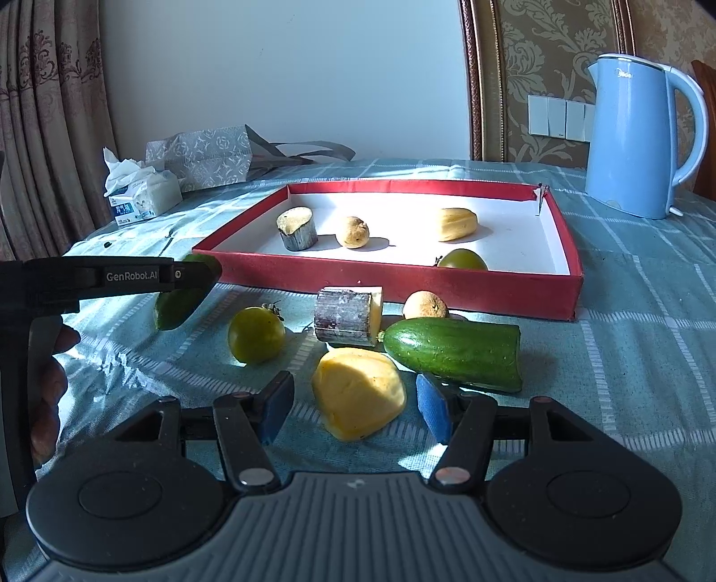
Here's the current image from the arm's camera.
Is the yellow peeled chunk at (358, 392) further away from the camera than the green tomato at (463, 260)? No.
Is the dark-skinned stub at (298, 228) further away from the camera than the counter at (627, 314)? Yes.
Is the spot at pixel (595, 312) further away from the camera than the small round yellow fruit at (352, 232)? No.
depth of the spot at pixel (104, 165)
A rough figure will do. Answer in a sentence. The spot at pixel (104, 165) sits 93 centimeters from the camera.
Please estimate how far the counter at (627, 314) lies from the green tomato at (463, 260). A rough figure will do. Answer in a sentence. Between the counter at (627, 314) and the green tomato at (463, 260), the distance is 14 centimeters.
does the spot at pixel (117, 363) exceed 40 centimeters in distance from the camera No.
